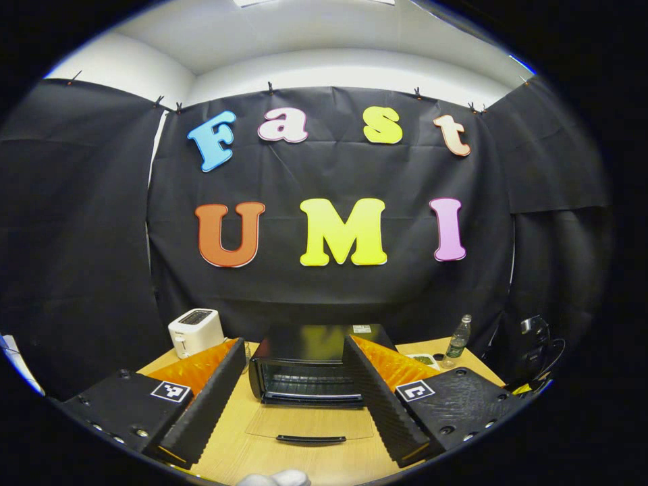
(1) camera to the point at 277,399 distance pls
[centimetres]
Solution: about 36.4 centimetres
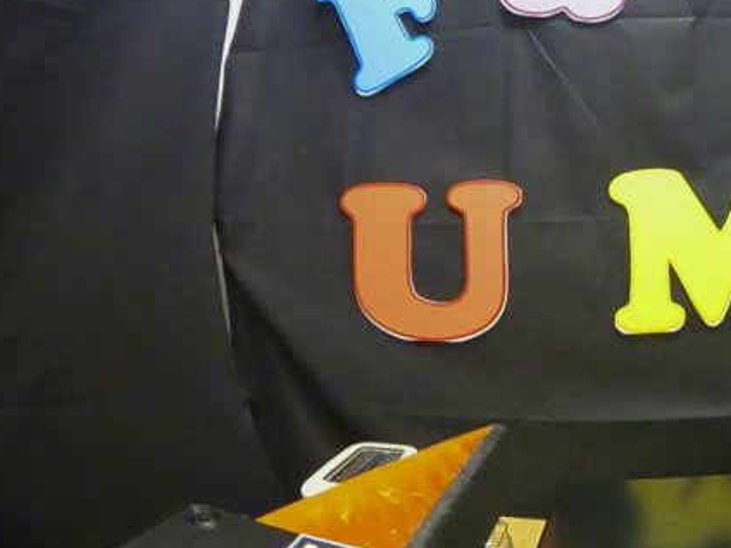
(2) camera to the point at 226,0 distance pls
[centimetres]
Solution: about 95.3 centimetres
